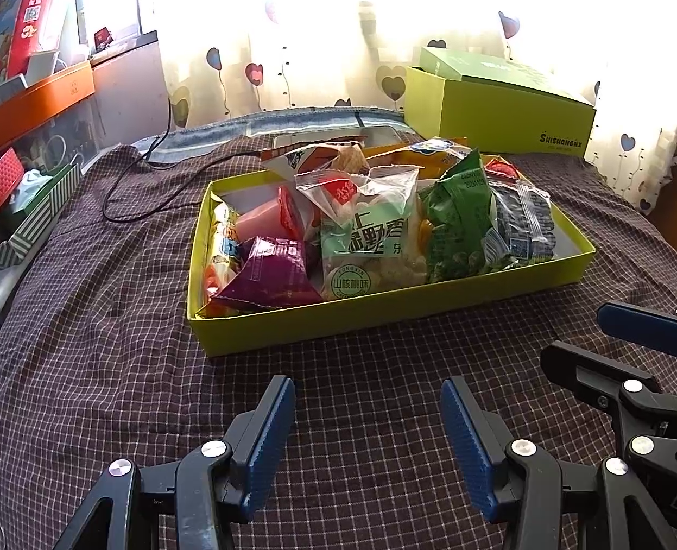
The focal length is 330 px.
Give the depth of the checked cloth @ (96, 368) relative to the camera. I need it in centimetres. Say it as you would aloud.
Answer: seventeen centimetres
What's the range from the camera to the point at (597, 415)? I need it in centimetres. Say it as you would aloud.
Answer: fourteen centimetres
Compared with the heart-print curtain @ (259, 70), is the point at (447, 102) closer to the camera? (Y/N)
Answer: Y
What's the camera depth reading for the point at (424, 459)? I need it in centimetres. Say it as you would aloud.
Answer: fourteen centimetres
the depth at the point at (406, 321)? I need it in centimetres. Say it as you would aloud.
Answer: nineteen centimetres
